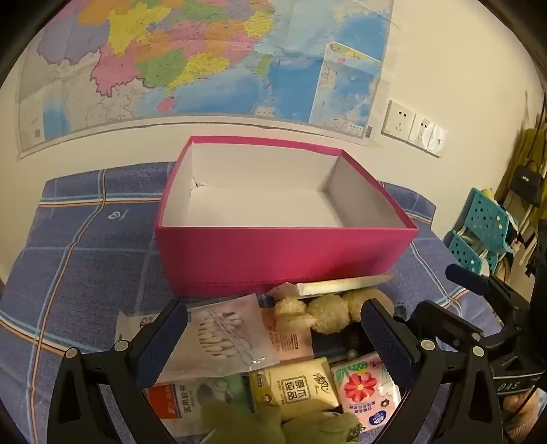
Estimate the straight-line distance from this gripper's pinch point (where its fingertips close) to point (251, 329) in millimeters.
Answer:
73

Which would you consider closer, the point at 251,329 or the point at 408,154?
the point at 251,329

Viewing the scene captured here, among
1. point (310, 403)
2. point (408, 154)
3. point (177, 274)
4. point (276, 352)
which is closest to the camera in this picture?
point (310, 403)

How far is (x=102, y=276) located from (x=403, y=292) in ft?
1.425

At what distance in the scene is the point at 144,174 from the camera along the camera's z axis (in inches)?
13.25

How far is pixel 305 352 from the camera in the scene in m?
0.179

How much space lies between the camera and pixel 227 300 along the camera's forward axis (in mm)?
227

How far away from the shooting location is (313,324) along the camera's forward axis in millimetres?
179

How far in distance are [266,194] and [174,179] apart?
0.209m

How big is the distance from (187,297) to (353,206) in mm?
306

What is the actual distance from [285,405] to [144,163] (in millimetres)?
451

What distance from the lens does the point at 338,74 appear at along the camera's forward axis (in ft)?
0.973

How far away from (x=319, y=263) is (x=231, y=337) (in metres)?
0.115

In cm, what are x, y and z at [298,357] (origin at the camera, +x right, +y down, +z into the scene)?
(2.3, 11.1, 17.5)

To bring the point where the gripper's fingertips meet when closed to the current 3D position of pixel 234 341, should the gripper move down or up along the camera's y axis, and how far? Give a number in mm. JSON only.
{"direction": "down", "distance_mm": 56}

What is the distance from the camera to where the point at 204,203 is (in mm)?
344

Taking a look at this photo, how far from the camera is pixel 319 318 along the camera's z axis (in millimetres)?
180

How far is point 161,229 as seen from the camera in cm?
14.8

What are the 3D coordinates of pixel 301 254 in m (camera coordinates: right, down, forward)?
(0.026, 0.014, 0.199)

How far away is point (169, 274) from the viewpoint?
18.6cm

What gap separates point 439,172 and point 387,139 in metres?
0.259

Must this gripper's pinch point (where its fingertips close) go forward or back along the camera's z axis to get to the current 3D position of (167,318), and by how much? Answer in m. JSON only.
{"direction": "back", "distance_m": 0.048}

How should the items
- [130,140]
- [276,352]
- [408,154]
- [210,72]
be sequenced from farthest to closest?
[408,154], [130,140], [210,72], [276,352]

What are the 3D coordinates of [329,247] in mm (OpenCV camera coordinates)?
(54, 7, 200)

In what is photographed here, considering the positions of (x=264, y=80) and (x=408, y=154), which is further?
(x=408, y=154)

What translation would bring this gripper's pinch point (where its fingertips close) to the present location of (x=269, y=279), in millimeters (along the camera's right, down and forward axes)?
(-5, 8, 90)

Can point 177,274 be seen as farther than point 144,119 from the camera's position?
No
